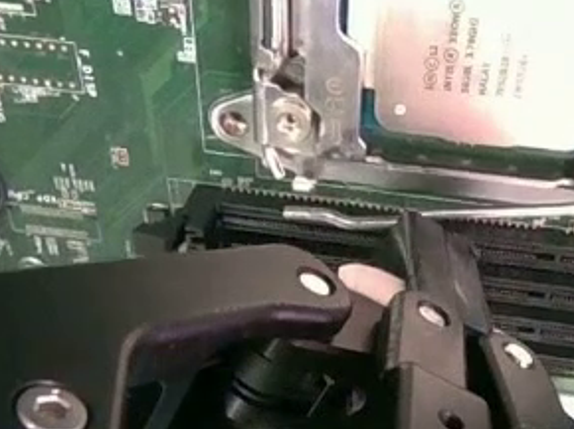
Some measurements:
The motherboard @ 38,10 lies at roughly 0.157m from the camera.
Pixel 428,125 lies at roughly 0.143m from the camera.
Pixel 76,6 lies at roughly 0.155m from the camera.
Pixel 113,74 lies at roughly 0.162m from the camera.
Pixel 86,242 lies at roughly 0.189m from the camera.
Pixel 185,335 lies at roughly 0.092m from the camera.
